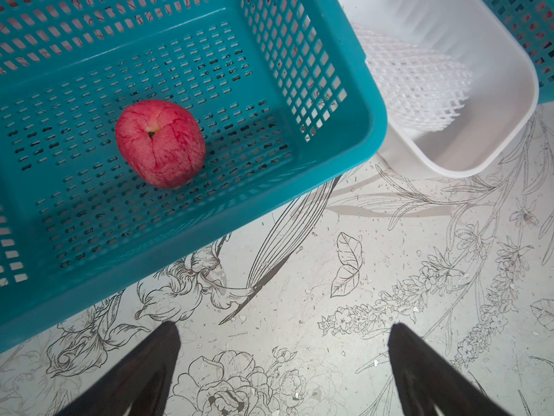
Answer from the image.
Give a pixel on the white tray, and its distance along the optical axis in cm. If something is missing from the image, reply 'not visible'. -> (467,169), 20.9 centimeters
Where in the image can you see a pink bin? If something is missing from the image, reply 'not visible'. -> not visible
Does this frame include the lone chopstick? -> no
